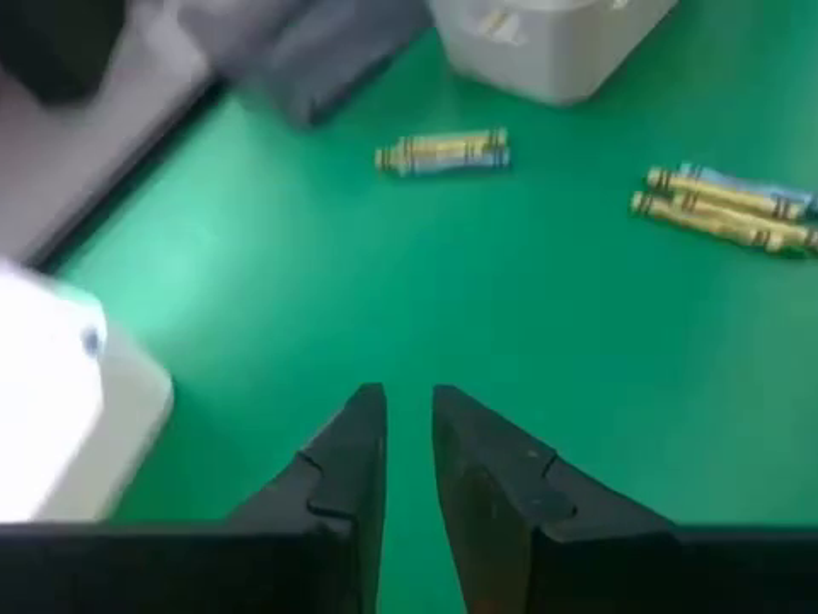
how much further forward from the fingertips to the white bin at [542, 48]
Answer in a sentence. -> The approach depth from the fingertips to the white bin is about 28.6 cm.
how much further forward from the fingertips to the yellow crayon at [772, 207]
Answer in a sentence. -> The approach depth from the fingertips to the yellow crayon at [772, 207] is about 20.3 cm.
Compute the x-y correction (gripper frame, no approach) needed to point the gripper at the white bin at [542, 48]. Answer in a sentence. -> The in-plane displacement from the gripper axis to the white bin at [542, 48] amounts to 10.4 cm right and 9.3 cm up.
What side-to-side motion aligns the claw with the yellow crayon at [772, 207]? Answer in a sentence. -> The side offset from the fingertips to the yellow crayon at [772, 207] works out to 21.4 cm right.
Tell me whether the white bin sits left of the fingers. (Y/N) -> N
